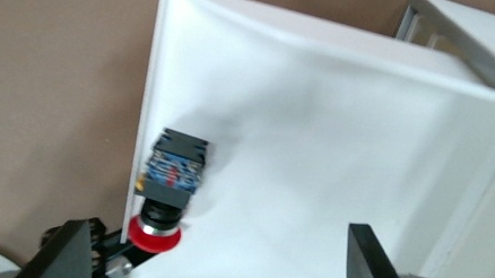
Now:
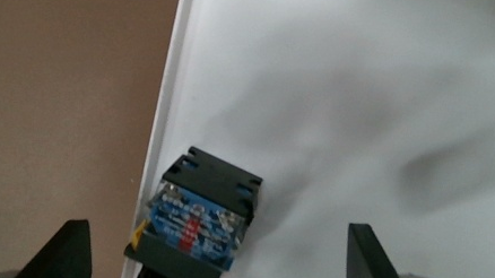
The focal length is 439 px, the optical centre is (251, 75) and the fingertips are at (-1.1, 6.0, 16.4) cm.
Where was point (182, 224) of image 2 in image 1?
[166, 171]
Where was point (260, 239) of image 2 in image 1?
[212, 174]
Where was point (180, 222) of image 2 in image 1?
[165, 170]
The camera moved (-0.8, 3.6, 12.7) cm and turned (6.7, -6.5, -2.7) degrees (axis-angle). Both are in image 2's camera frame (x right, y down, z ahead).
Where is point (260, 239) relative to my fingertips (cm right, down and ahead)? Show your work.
In image 1: (212, 174)
Lens distortion: too large to triangulate
Estimated depth ≈ 21.3 cm
Right of the camera = (x - centre x) · depth / focal length = (260 - 251) · 21.3 / 439 = 0.4 cm
Down from the camera = (y - centre y) · depth / focal length = (239 - 75) · 21.3 / 439 = 8.0 cm
Offset = (right, down, depth) - fingertips = (0.4, 8.0, 21.3) - (-1.1, 6.0, 16.4) = (1.5, 2.0, 4.9) cm
Between the fingers? no
